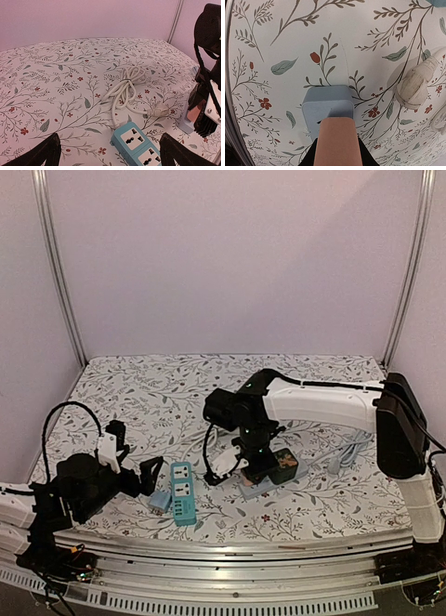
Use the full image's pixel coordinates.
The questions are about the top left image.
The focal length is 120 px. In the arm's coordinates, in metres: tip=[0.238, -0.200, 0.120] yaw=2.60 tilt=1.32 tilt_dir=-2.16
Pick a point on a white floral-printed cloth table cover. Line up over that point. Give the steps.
White floral-printed cloth table cover: at (51, 69)
Going straight down, the gripper lands at: (98, 164)
Offset right in the picture ≈ -0.172 m
Offset up in the picture ≈ 0.257 m
Picture right, in the arm's axes = (cos(yaw), sin(yaw)) = (cos(2.60), sin(2.60)) = (-0.857, 0.516)
Picture up, in the arm's axes = (-sin(yaw), cos(yaw)) = (-0.516, -0.857)
Move = offset right × picture right + offset up × picture up = -0.172 × (-0.857, 0.516) + 0.257 × (-0.516, -0.857) = (0.015, -0.309) m
New position = tip + move = (0.238, -0.200) + (0.015, -0.309) = (0.253, -0.509) m
Length of the move = √(0.015² + (-0.309)²) = 0.309 m
Lined up before moving (within 0.02 m)? 0.309 ≥ 0.02, so no
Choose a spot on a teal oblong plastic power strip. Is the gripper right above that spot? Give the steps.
Teal oblong plastic power strip: at (138, 142)
Going straight down, the gripper lands at: (98, 164)
Offset right in the picture ≈ 0.064 m
Offset up in the picture ≈ 0.035 m
Picture right, in the arm's axes = (cos(yaw), sin(yaw)) = (cos(2.60), sin(2.60)) = (-0.857, 0.516)
Picture up, in the arm's axes = (-sin(yaw), cos(yaw)) = (-0.516, -0.857)
Move = offset right × picture right + offset up × picture up = 0.064 × (-0.857, 0.516) + 0.035 × (-0.516, -0.857) = (-0.073, 0.003) m
New position = tip + move = (0.238, -0.200) + (-0.073, 0.003) = (0.165, -0.197) m
Length of the move = √((-0.073)² + 0.003²) = 0.073 m
Lined up (within 0.02 m)? 0.073 ≥ 0.02, so no
